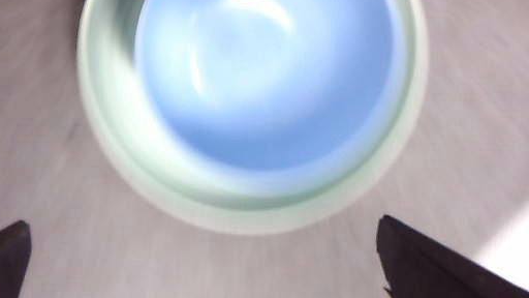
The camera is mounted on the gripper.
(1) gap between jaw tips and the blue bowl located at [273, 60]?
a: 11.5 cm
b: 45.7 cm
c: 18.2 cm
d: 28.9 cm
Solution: c: 18.2 cm
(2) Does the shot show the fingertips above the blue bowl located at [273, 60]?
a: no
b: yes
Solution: a: no
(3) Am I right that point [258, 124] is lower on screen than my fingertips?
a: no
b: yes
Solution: a: no
